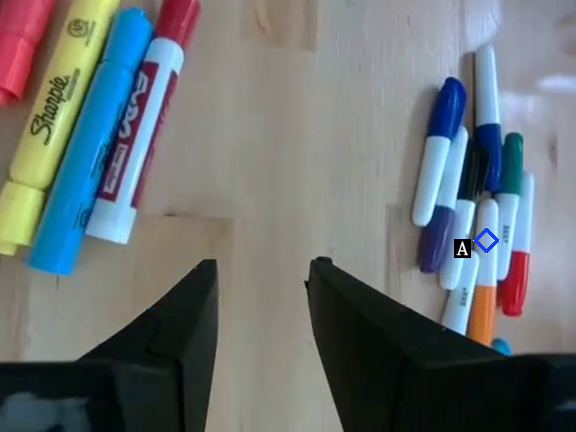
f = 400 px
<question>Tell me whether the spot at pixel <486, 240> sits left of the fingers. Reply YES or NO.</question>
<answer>NO.</answer>
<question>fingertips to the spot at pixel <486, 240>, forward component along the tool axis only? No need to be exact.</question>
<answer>4 inches.</answer>
